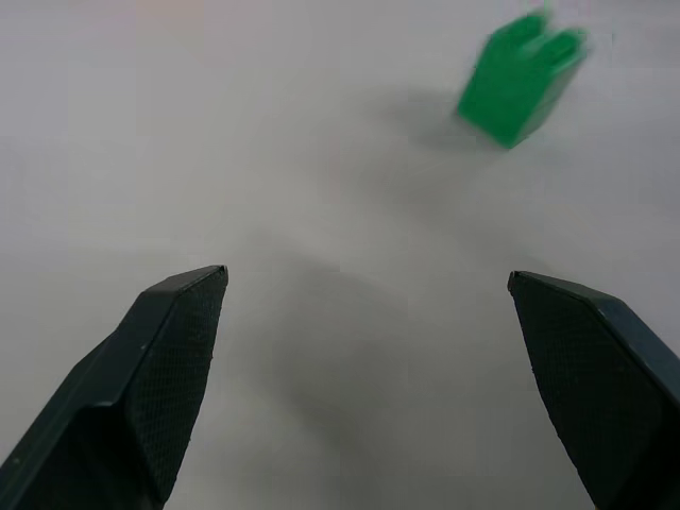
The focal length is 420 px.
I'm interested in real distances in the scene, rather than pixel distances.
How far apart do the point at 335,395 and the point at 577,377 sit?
0.171ft

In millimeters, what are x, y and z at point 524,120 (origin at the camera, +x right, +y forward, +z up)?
(67, 152, 50)

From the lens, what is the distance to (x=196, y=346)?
0.079m

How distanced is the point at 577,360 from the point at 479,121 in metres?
0.117

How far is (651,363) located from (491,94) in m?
0.124

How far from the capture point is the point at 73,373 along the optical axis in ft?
0.197

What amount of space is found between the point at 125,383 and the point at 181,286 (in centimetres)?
2.2

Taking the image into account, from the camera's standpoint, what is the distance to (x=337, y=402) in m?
0.099

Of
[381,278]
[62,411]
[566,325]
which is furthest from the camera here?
[381,278]

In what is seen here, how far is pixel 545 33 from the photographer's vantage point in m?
0.147

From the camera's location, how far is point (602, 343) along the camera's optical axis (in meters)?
0.067

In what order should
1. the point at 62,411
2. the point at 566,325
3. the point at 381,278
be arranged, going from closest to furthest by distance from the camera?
the point at 62,411 < the point at 566,325 < the point at 381,278

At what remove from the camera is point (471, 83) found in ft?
0.525

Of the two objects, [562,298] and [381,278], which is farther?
[381,278]

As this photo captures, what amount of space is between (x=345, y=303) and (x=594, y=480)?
0.224ft

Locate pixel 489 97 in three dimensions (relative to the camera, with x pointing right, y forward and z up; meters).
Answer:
(0.056, 0.157, 0.060)

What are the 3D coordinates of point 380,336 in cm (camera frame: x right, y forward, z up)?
(1.1, 11.1, -2.1)

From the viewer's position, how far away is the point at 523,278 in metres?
0.092

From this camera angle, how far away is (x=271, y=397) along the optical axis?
9.7 centimetres

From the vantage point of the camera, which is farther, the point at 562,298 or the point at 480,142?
the point at 480,142

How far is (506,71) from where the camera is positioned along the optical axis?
14.8cm

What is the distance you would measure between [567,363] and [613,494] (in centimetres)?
2.1
